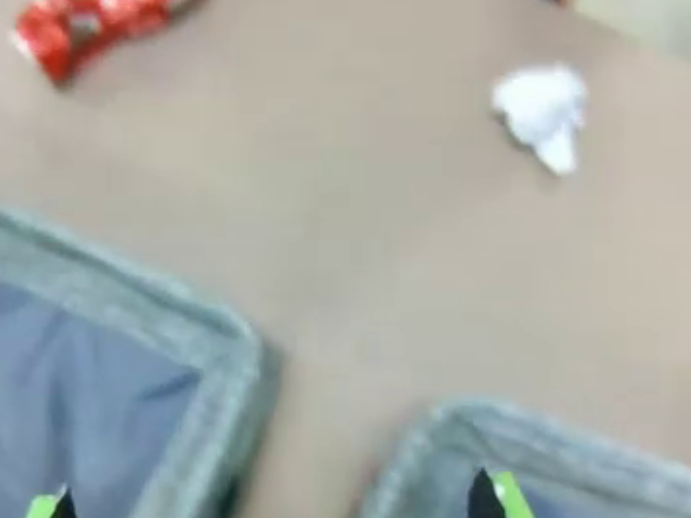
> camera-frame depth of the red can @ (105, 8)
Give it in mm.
approximately 417 mm
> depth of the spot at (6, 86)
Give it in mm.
approximately 444 mm
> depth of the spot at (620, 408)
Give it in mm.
approximately 377 mm
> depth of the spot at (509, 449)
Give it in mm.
approximately 330 mm
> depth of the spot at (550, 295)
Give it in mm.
approximately 395 mm
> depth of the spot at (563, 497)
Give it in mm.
approximately 353 mm
